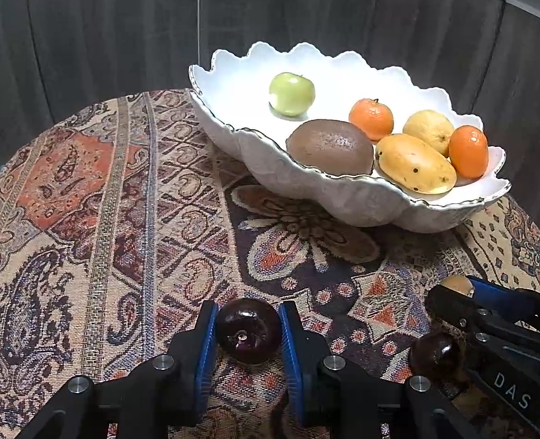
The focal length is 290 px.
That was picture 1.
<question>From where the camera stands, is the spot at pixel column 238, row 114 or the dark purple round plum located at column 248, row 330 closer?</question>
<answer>dark purple round plum located at column 248, row 330</answer>
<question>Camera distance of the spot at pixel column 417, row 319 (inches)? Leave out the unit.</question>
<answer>5.9</answer>
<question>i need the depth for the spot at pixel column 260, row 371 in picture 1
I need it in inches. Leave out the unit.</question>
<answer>4.8</answer>
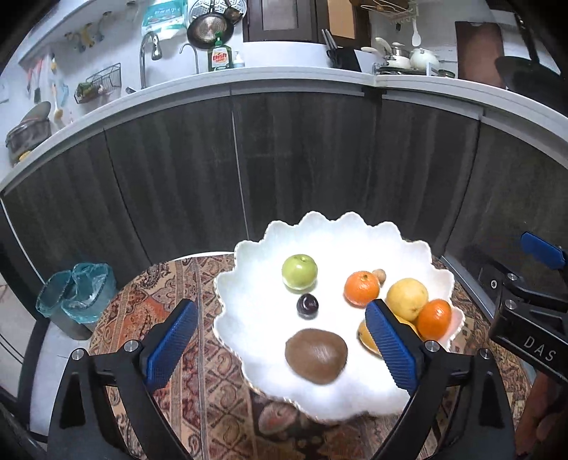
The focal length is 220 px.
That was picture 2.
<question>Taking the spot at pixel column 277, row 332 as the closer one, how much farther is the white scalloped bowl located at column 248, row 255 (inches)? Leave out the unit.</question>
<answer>1.6</answer>
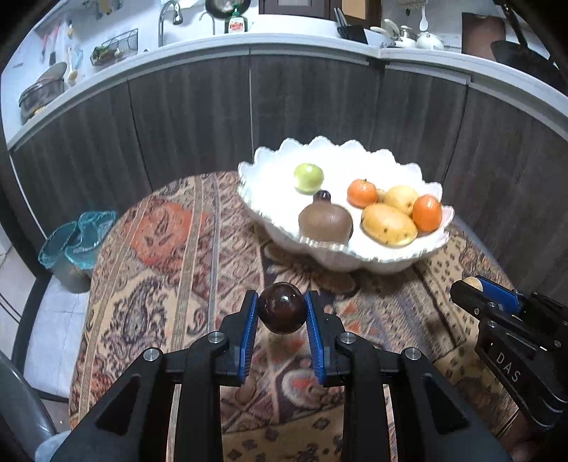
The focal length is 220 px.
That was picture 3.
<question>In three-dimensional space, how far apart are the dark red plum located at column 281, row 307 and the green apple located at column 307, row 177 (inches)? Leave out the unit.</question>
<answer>9.5</answer>
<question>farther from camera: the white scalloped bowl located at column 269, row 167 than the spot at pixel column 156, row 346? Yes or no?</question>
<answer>yes</answer>
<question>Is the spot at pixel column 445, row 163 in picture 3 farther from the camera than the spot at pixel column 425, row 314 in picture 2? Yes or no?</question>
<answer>yes</answer>
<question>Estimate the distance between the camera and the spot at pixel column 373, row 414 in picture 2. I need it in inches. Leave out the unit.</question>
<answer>4.7</answer>
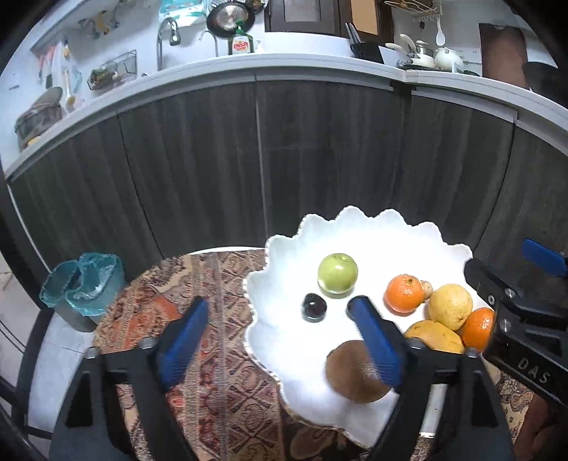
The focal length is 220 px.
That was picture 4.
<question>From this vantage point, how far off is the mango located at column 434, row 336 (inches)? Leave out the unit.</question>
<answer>6.1</answer>
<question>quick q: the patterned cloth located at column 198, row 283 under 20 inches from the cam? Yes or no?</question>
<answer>yes</answer>
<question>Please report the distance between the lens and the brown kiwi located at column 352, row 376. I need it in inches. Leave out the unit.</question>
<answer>5.3</answer>
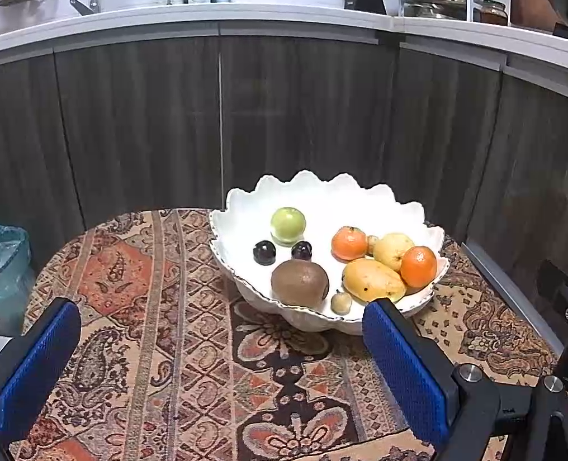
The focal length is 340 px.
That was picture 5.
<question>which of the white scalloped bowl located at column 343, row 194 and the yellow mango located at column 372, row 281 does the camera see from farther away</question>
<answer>white scalloped bowl</answer>
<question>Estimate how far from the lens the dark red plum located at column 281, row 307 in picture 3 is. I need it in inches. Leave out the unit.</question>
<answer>4.2</answer>
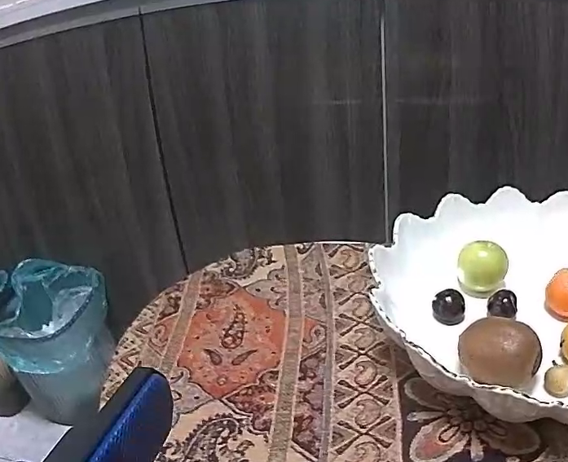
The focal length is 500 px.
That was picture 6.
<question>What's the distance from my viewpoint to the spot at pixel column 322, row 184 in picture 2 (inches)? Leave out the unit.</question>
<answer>27.3</answer>
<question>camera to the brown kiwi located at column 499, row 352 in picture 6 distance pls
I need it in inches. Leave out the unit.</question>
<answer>12.1</answer>
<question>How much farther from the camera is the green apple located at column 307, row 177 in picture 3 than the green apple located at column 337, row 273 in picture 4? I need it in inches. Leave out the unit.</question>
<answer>3.1</answer>
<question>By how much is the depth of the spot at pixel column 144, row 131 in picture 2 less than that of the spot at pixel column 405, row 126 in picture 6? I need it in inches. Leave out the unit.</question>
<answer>13.3</answer>
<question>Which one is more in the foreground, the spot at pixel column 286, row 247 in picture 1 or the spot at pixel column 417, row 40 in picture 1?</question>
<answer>spot at pixel column 286, row 247 in picture 1</answer>
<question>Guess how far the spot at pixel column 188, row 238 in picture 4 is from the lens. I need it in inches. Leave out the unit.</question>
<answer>27.3</answer>
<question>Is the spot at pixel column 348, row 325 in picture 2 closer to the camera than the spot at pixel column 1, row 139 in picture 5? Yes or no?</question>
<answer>yes</answer>
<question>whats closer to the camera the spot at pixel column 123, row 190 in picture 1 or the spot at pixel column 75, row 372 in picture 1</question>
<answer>spot at pixel column 75, row 372 in picture 1</answer>
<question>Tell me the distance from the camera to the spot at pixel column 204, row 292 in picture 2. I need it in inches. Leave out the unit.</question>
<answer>11.8</answer>
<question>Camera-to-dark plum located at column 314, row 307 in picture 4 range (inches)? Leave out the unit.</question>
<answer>8.5</answer>
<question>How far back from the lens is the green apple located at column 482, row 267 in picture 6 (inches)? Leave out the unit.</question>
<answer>16.2</answer>
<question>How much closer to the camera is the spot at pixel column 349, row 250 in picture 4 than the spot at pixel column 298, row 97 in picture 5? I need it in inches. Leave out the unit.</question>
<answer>20.1</answer>
